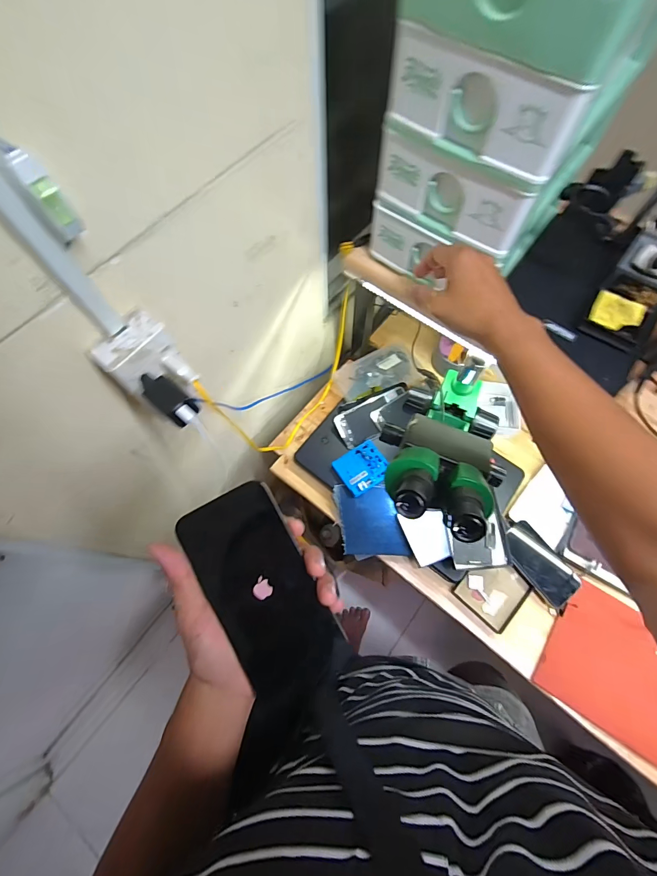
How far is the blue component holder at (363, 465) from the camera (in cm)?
72.8
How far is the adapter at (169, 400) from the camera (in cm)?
40.1
